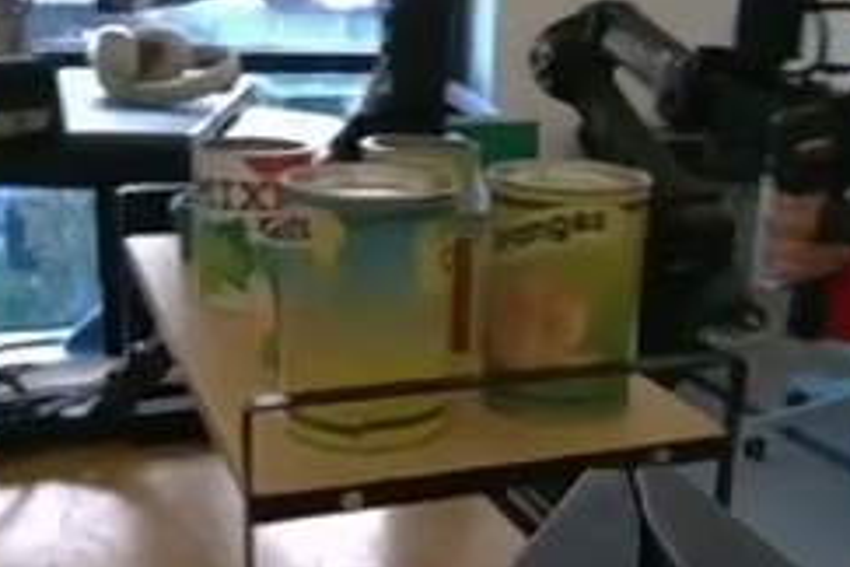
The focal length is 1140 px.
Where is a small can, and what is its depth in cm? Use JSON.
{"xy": [239, 166], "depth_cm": 56.8}
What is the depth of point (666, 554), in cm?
8.6
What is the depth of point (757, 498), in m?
2.569
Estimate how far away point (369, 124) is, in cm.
79.5
